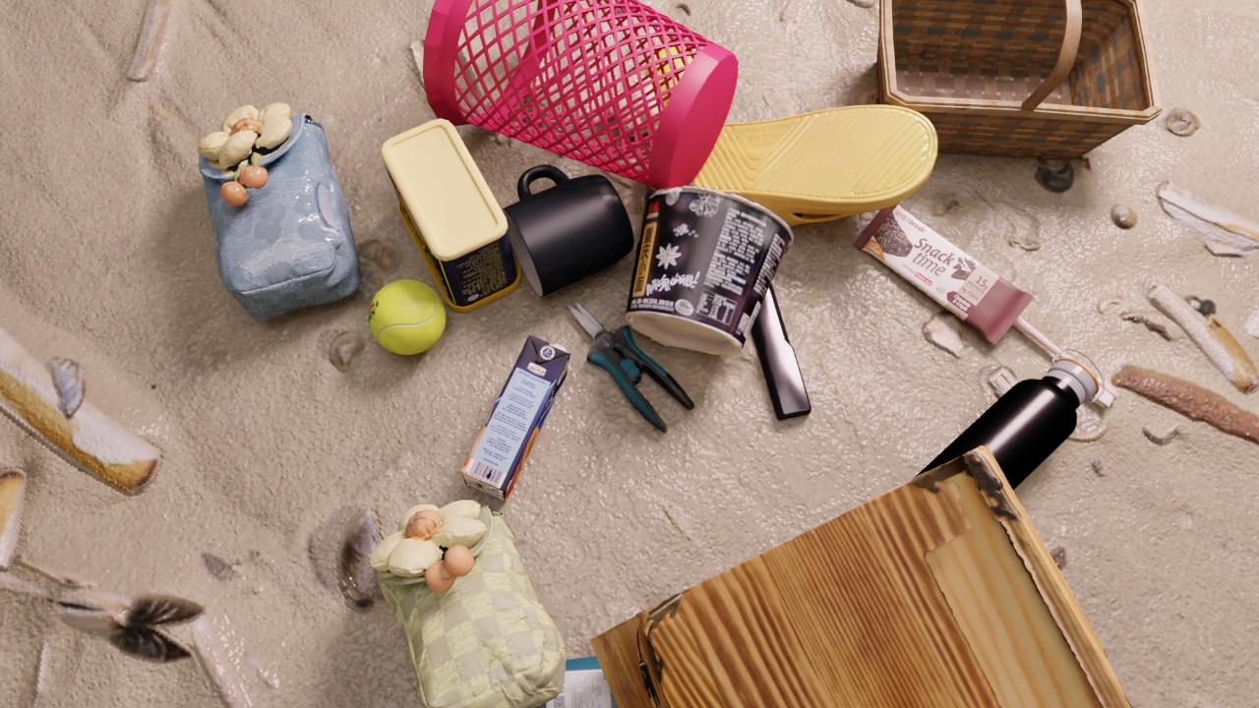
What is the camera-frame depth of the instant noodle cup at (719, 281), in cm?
77.4
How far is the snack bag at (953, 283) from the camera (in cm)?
83.0
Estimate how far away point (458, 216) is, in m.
0.759
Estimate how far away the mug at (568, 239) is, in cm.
81.2
